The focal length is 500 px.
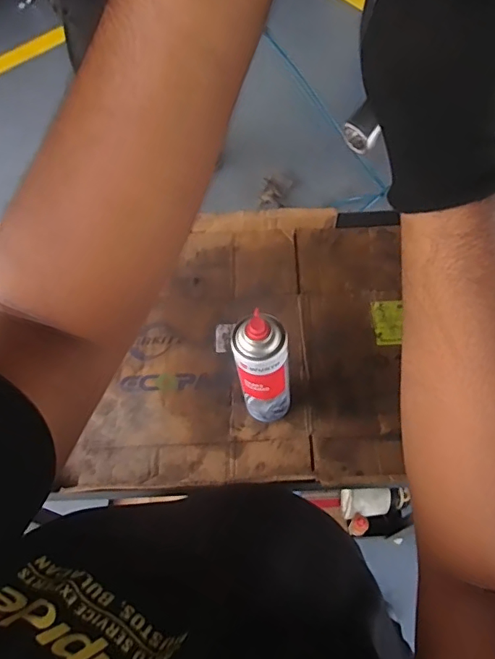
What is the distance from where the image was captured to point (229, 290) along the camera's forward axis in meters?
0.85

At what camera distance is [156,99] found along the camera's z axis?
238 mm

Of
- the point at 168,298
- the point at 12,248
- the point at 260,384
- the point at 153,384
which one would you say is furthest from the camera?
the point at 168,298

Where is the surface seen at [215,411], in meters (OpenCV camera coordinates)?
(-0.048, 0.124, 0.747)

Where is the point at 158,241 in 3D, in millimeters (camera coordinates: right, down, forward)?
(-49, -48, 285)

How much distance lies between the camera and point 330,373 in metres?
0.76

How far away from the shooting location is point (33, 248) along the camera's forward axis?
0.27m

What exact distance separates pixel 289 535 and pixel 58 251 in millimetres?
275

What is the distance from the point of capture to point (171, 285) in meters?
0.86

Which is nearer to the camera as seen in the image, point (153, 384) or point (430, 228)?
point (430, 228)

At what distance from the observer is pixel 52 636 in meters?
0.21

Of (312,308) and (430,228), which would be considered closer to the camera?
(430,228)

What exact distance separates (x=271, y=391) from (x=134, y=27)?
46.0cm

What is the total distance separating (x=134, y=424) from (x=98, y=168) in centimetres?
55.3

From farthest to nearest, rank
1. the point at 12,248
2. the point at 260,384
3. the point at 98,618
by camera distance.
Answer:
the point at 260,384, the point at 12,248, the point at 98,618

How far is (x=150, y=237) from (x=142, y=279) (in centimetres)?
2.7

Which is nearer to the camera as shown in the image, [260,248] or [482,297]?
[482,297]

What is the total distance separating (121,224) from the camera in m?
0.27

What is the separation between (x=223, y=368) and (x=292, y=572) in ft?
1.46

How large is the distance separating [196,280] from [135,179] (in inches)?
24.12

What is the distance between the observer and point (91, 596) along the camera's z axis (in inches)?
9.34

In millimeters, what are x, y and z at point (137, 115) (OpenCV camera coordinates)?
(-50, -97, 240)

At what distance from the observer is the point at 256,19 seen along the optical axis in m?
0.24
